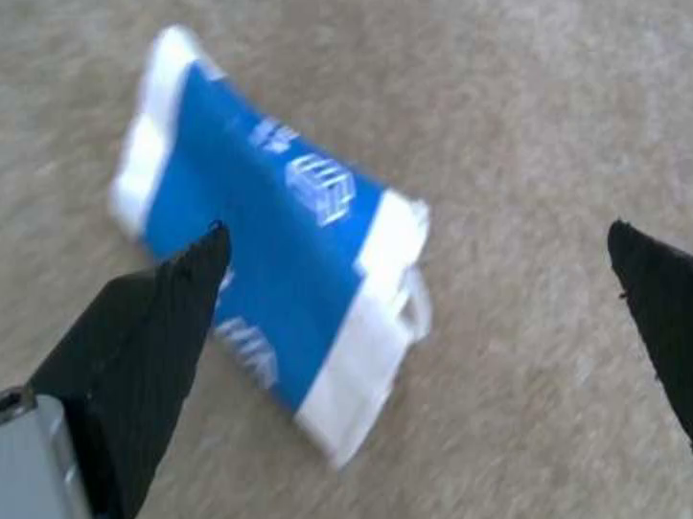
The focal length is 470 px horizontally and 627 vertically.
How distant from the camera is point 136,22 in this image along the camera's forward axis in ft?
0.75

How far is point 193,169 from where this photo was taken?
0.600 feet

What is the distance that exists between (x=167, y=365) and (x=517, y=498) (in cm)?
17.3

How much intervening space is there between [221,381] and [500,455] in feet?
0.42

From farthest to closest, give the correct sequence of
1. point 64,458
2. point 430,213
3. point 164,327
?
point 430,213 → point 164,327 → point 64,458

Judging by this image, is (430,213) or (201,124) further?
(430,213)

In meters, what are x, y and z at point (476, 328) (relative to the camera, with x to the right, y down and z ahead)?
(0.065, 0.025, 0.225)

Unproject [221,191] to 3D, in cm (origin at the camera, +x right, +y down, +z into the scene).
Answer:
(-4.7, -2.0, 18.0)

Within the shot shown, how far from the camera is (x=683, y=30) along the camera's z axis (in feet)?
1.07

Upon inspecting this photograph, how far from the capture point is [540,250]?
0.24 meters

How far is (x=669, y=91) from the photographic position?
0.30m

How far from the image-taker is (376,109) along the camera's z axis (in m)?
0.25

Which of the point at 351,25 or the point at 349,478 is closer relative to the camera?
the point at 349,478

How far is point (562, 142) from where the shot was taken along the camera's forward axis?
269 mm

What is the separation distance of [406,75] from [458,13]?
5.5 centimetres

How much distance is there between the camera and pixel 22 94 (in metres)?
0.21

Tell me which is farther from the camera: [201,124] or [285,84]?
[285,84]

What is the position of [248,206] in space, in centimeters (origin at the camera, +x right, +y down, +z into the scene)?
(-3.6, -1.5, 17.8)

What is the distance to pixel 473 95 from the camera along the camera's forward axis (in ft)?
0.86

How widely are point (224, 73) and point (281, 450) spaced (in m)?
0.14

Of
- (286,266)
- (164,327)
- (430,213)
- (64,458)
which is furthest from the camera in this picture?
(430,213)

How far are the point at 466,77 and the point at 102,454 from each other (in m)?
0.24

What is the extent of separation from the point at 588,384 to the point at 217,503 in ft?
0.59
